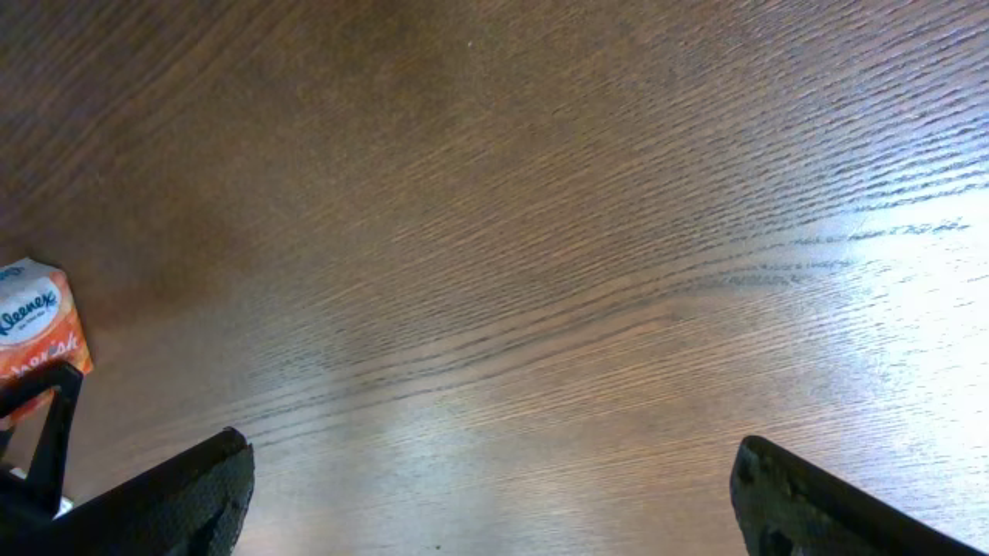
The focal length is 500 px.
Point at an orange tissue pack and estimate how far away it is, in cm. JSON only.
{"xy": [42, 339], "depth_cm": 26.3}
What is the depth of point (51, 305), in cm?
26.4
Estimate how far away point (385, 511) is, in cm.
32.2
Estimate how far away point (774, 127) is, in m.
0.16
